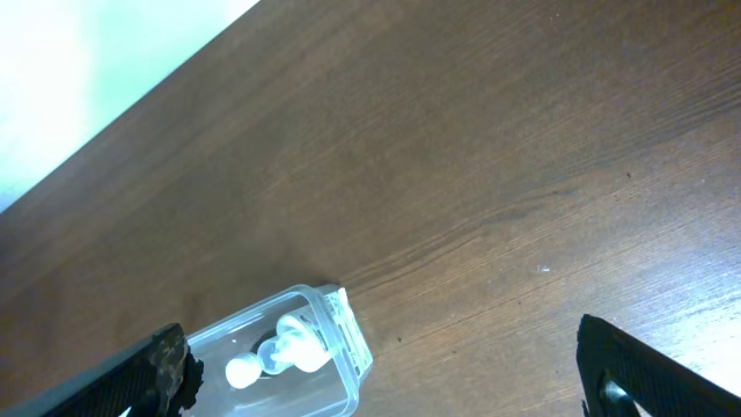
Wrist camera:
Which horizontal and vertical shift centers the end effector on the container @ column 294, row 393? Reply in plain English. Answer: The offset is 9.4 cm to the left and 34.3 cm down.
find the forward offset of the container from the fingertips along the gripper's pointing direction
Reply in plain English. Answer: Estimated 26.3 cm.
